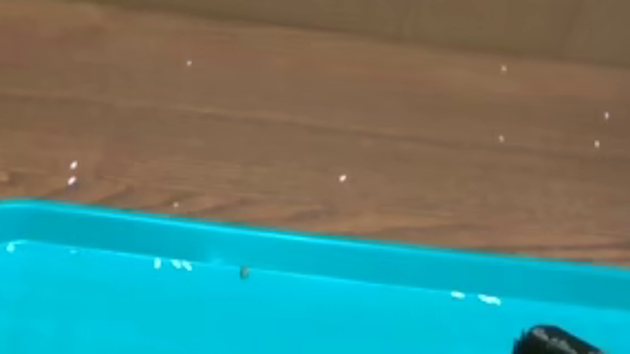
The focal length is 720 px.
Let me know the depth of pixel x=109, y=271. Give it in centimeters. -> I'd say 33.4cm.
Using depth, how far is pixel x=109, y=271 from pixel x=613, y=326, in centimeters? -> That's roughly 24.8cm.
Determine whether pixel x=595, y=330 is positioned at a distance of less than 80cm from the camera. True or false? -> True
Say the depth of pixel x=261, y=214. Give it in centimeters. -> It's about 39.9cm away.
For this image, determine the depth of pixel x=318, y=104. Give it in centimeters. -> 52.1cm from the camera.
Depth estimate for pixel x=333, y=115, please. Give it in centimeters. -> Maybe 51.0cm.
